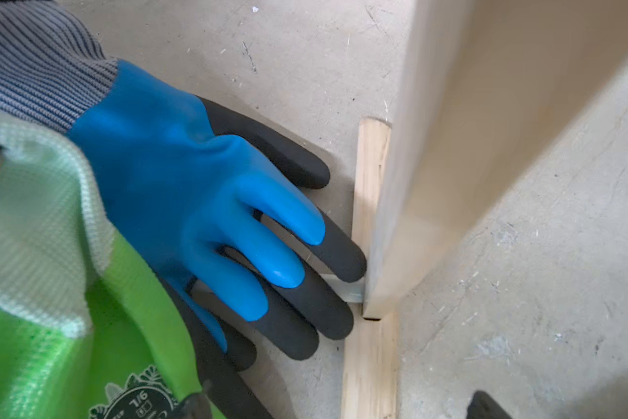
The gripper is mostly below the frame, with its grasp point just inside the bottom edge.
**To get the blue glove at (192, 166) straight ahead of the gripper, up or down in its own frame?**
up

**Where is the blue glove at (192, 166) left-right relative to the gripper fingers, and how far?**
left by 7.6 centimeters

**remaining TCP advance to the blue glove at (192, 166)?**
~10.4 centimeters

